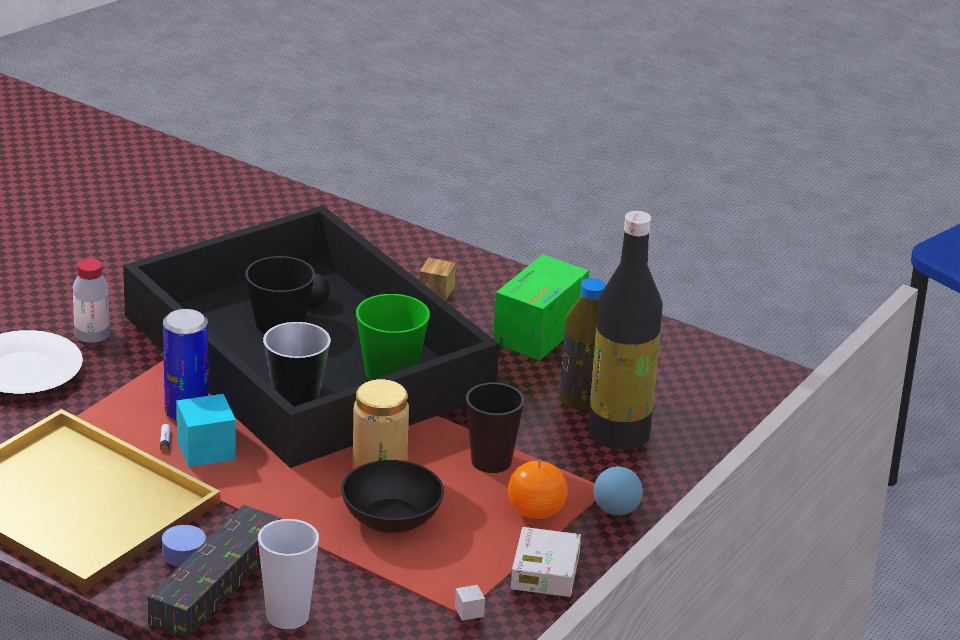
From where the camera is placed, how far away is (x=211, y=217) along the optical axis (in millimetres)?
3628

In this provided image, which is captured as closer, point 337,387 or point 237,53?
point 337,387

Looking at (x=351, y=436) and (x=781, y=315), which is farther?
(x=781, y=315)

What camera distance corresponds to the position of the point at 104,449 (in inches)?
123.71

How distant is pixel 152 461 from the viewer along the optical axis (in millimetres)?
3106

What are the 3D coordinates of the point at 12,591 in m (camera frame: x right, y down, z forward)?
(-0.744, 0.432, 4.217)

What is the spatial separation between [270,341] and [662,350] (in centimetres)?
51.4

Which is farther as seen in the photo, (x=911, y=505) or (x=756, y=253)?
(x=756, y=253)

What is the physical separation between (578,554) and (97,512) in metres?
0.553

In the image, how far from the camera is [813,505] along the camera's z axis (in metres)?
3.168

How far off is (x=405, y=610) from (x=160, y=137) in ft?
3.741

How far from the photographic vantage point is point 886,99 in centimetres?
583.3

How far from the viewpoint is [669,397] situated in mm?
3298

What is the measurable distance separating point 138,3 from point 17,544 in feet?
10.745

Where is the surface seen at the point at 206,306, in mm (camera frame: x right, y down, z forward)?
(-353, -17, 3420)

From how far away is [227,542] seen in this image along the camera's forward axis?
293.9 cm

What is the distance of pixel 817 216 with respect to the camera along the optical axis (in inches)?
211.48

